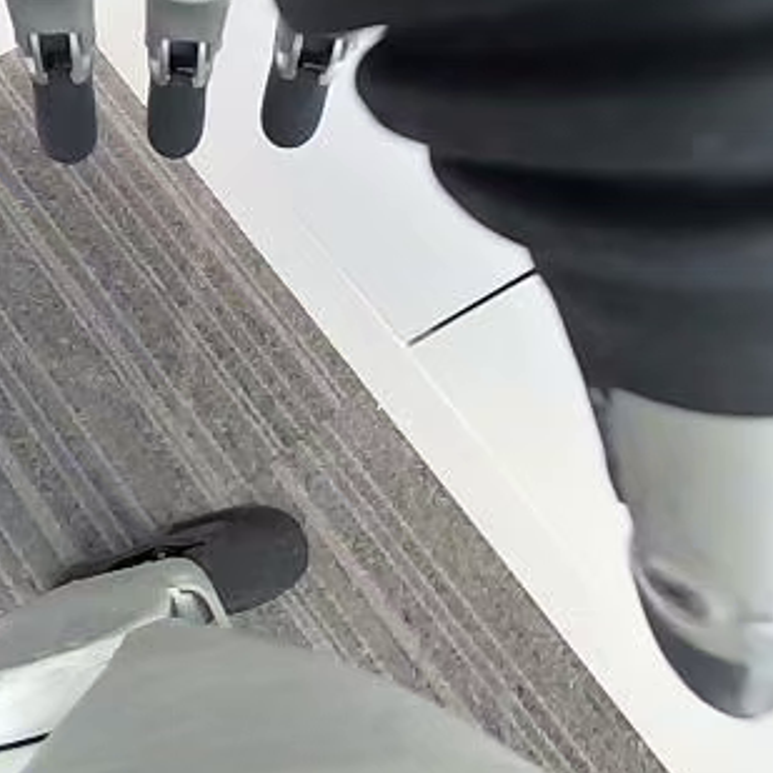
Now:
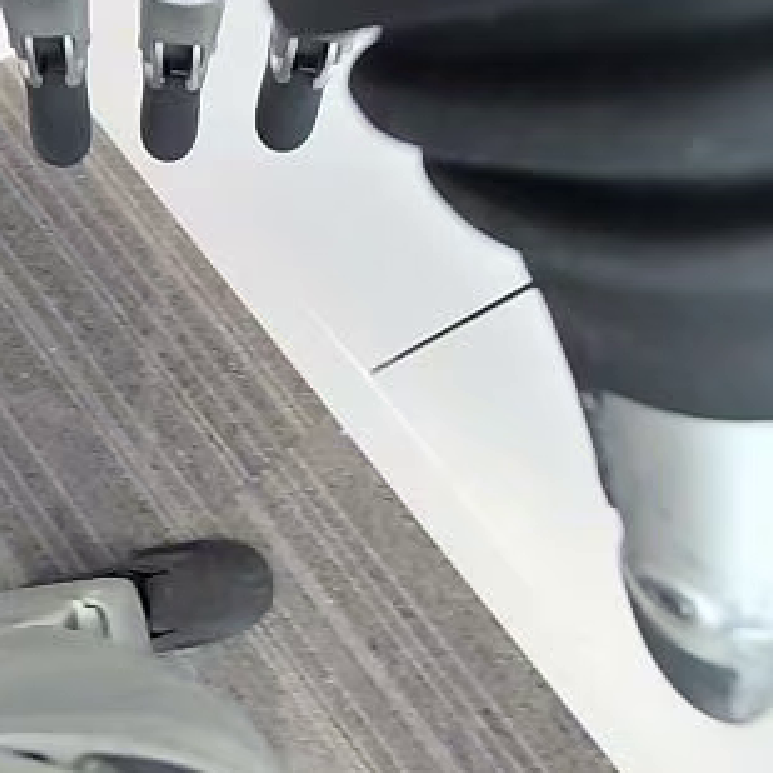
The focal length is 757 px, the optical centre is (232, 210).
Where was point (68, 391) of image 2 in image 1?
[107, 357]
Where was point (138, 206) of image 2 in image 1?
[177, 180]
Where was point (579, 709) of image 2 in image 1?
[612, 690]
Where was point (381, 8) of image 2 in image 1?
on the gripper
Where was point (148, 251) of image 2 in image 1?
[187, 223]
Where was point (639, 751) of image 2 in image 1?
[673, 733]
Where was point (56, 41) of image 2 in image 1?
on the gripper
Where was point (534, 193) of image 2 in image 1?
on the gripper
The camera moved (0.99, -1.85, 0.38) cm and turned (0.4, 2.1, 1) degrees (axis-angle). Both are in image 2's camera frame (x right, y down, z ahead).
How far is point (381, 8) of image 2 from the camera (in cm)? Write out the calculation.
Same point in image 1: it moves with the camera, so can't triangulate
Depth by eye: about 6.2 cm
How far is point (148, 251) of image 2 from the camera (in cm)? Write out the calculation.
Same point in image 1: (187, 223)
Lens distortion: small
With the camera's turn undone = (187, 223) rotated by (-0.4, -2.1, -1) degrees = (159, 229)
Parallax in y = 229 - 251 = -22 px
Pixels from centre = 229 - 210 = 19 px
Depth = (focal length * move down - pixels from centre * move ahead) / parallax = (757 * (-1.85) - 19 * 0.38) / (-22) = (-1400.45 - 7.22) / (-22) = -1407.67 / (-22) = 64.0 cm
